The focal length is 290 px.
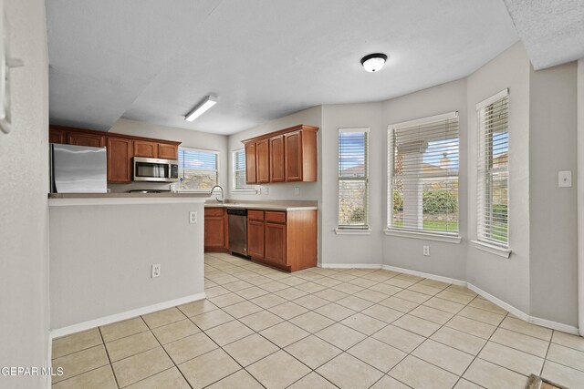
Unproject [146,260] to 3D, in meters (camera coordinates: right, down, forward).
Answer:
(-1.39, 0.63, 2.80)

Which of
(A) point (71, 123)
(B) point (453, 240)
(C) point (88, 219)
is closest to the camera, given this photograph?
(C) point (88, 219)

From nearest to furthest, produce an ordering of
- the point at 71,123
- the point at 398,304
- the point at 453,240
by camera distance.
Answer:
1. the point at 398,304
2. the point at 453,240
3. the point at 71,123

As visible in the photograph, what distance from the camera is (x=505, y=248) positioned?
2.97m

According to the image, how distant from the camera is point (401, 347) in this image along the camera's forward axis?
7.20ft

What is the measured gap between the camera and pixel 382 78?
3623 mm

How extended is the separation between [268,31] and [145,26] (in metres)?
1.01

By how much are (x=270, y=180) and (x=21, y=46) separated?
4.44 meters

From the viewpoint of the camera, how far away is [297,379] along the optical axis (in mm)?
1827

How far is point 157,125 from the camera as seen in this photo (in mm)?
5809

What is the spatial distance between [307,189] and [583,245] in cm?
328

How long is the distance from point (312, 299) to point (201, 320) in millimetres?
1172

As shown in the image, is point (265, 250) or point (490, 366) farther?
point (265, 250)

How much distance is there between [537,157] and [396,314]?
1.91 m

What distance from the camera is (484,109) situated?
333cm

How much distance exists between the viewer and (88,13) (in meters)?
1.89

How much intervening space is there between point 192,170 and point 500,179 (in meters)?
5.40

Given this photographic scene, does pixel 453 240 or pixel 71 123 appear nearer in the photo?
pixel 453 240

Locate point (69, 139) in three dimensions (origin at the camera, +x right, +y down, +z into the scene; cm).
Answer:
(-342, -84, 450)

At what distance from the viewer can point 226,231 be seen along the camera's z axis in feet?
19.0

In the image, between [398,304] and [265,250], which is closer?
[398,304]

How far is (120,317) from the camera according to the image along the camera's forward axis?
2641 mm

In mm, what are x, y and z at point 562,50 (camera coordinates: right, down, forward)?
(2109, -1124, 2283)
